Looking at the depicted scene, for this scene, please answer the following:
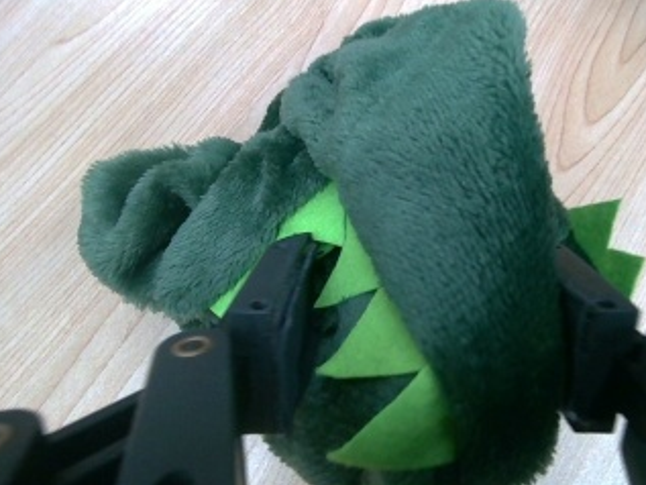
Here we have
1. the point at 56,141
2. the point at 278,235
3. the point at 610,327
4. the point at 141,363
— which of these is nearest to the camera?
the point at 610,327

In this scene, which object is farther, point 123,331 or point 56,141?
point 56,141

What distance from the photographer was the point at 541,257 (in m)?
0.074

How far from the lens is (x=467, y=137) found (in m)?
0.075

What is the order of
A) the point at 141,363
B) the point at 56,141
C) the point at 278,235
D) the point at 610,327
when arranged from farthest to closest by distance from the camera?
the point at 56,141 → the point at 141,363 → the point at 278,235 → the point at 610,327

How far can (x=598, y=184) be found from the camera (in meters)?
0.183

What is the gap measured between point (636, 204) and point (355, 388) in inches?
6.63

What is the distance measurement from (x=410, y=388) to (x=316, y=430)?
2.2 centimetres

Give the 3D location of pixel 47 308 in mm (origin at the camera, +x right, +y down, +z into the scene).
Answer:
(-107, 26, 183)

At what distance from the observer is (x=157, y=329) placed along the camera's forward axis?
0.179 meters

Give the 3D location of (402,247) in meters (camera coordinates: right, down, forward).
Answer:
(0.014, 0.001, 0.078)

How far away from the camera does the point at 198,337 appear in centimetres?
7.1

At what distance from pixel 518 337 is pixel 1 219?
20.5 cm

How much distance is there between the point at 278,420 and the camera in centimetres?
7.6

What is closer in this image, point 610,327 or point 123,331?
point 610,327

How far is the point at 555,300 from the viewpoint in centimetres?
7.4

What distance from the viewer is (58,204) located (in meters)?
0.193

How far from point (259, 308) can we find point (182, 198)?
0.051 m

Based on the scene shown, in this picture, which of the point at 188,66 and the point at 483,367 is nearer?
the point at 483,367

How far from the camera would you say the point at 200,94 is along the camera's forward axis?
0.664ft

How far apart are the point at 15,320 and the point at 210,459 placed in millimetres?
171

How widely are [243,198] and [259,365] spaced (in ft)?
0.149

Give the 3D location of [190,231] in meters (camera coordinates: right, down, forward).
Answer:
(-0.030, -0.003, 0.106)
